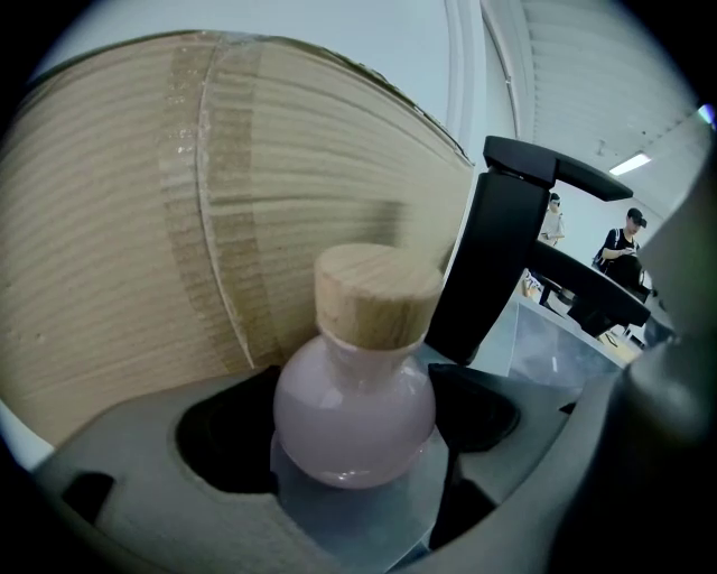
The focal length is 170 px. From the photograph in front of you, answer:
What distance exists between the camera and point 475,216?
0.096 metres

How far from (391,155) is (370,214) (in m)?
0.048

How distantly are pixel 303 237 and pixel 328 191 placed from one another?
0.100ft

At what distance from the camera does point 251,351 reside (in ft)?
0.316

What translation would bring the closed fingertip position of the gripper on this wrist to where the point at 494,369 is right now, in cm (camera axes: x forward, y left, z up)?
(2.0, -12.6, -3.0)

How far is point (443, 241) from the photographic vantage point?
0.225 metres

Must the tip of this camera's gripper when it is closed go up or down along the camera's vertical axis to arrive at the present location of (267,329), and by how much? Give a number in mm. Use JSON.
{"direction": "up", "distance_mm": 25}

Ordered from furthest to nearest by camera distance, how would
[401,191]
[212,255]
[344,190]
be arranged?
[401,191] > [344,190] > [212,255]

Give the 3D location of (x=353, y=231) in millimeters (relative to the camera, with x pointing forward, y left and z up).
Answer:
(113, 3, 37)

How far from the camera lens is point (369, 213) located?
0.116 metres

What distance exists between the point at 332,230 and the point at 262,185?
0.047 meters

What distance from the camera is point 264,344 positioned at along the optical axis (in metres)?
0.101

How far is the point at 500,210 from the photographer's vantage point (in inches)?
3.28

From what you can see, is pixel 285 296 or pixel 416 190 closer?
pixel 285 296

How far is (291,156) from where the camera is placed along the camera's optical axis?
0.068 m

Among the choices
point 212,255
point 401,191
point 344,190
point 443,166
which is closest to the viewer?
point 212,255

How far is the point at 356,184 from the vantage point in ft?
0.324

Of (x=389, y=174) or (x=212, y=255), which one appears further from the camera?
(x=389, y=174)

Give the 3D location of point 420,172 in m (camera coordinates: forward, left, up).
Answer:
(0.133, -0.057, 0.103)

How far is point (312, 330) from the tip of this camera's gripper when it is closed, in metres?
0.050

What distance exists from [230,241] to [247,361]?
0.259 feet

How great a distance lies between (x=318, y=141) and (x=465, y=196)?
0.799 ft

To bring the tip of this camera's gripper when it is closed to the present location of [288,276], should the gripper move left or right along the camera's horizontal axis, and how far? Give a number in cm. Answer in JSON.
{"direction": "left", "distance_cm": 4.9}

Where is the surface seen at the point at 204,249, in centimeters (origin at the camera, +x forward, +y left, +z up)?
(6.0, 7.0, 1.6)

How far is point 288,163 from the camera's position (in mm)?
69

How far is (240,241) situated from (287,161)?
0.045 meters

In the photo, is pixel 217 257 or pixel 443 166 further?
pixel 443 166
